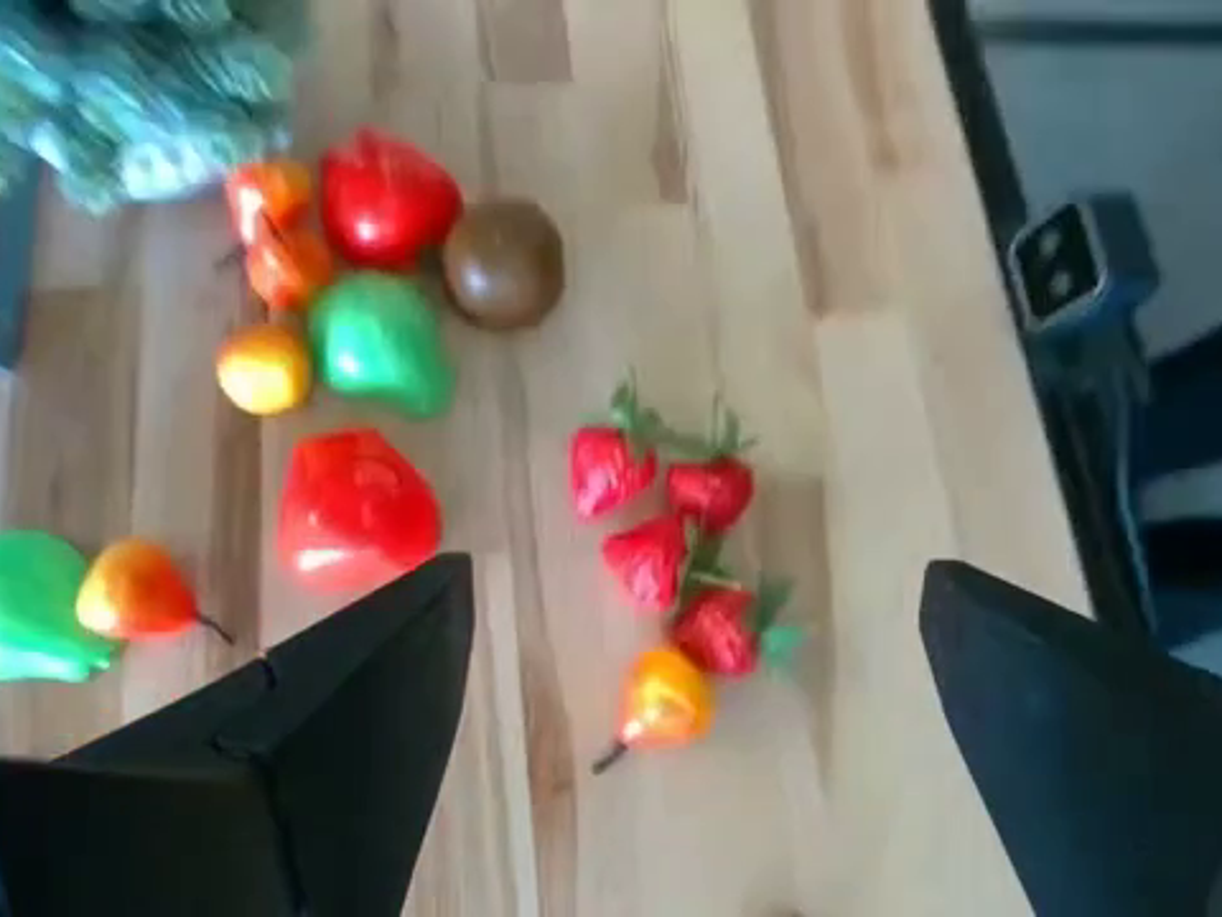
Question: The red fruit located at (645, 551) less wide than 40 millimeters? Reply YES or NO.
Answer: YES

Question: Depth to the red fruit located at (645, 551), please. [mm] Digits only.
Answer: 285

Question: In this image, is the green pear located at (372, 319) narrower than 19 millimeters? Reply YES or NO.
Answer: NO

